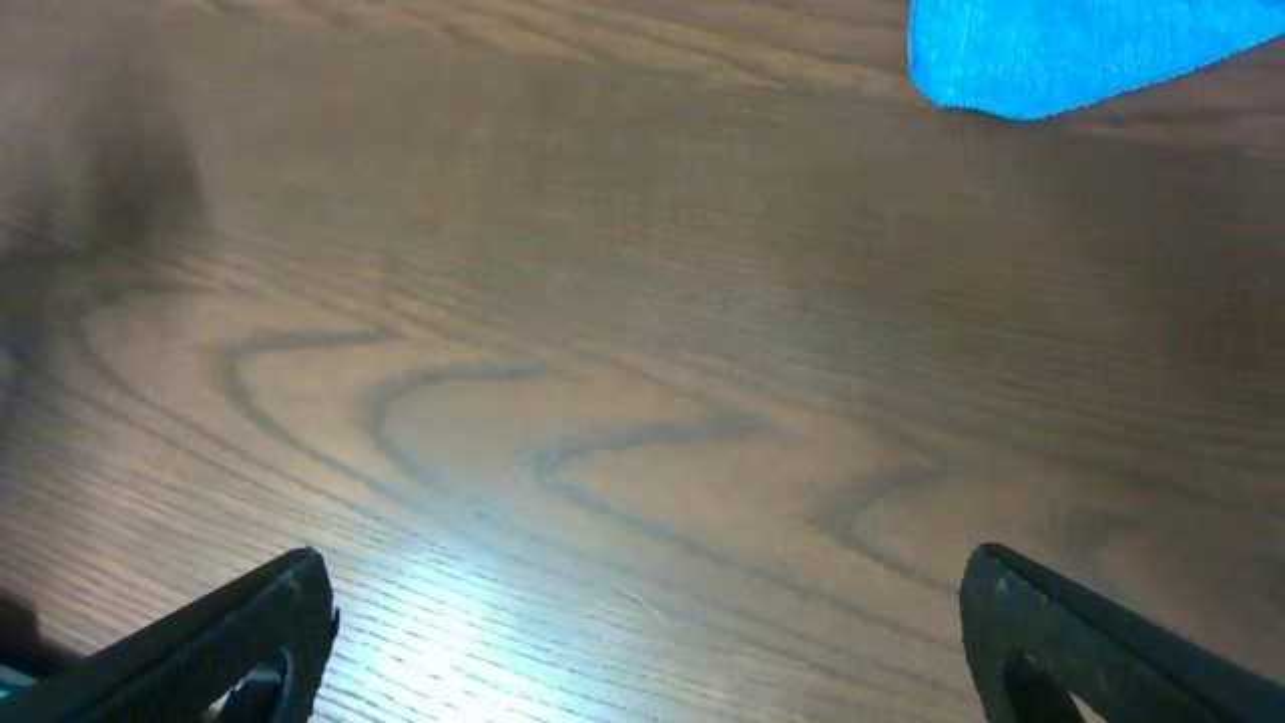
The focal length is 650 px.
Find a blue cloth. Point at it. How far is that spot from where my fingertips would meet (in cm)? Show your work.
Where the fingertips would meet: pixel (635, 597), depth ≈ 9.5 cm
Blue cloth: pixel (1014, 59), depth ≈ 32.1 cm
Ahead = object depth - fingertip depth = 32.1 - 9.5 = 22.6 cm
Right of the fingertips ≈ 18.8 cm
Down from the fingertips ≈ -18.4 cm
Straight-line distance = √(ahead² + right² + down²) = √(22.6² + 18.8² + (-18.4)²) = 34.7 cm
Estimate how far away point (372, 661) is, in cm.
30.8
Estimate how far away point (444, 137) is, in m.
0.374
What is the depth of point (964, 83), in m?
0.320
